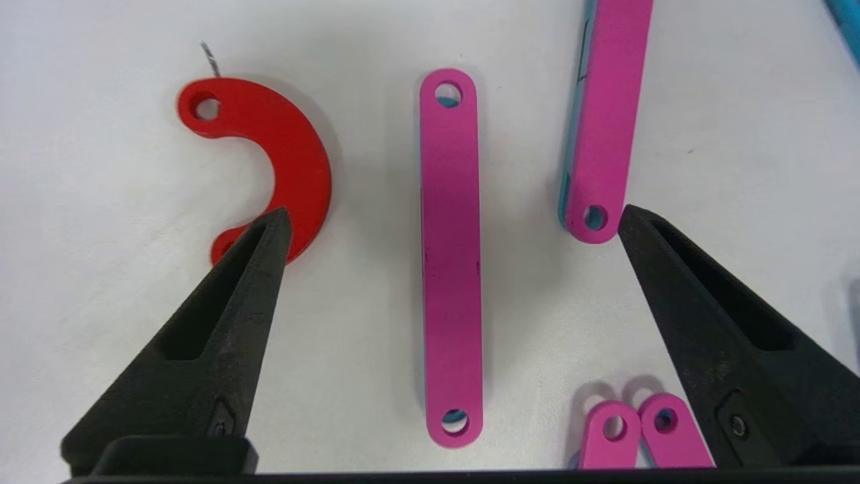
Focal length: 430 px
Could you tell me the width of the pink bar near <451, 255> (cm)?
Somewhere near 2.0 cm.
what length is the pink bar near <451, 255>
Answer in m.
Approximately 0.130 m.
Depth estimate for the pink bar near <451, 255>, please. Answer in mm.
Depth: 148 mm.
